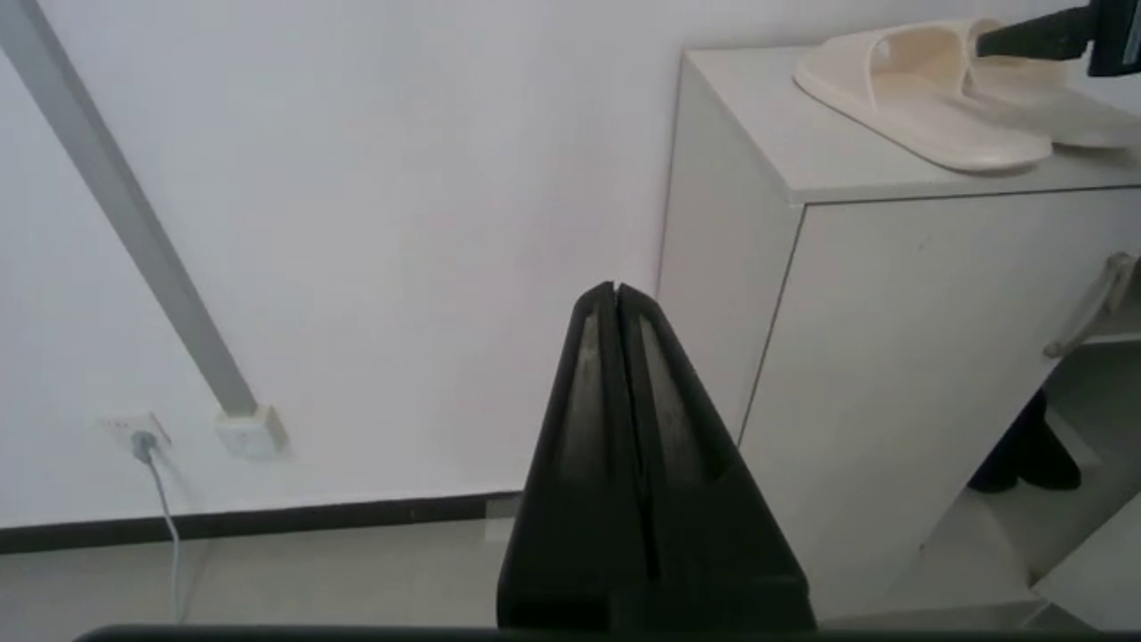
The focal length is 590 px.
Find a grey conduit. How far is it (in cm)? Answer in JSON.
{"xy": [123, 213], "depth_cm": 48.6}
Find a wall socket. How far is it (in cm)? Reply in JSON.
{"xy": [138, 437], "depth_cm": 66.1}
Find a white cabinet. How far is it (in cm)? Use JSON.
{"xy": [892, 339], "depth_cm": 34.6}
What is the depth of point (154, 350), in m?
0.59
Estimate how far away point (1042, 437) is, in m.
0.56
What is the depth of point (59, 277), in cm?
53.1
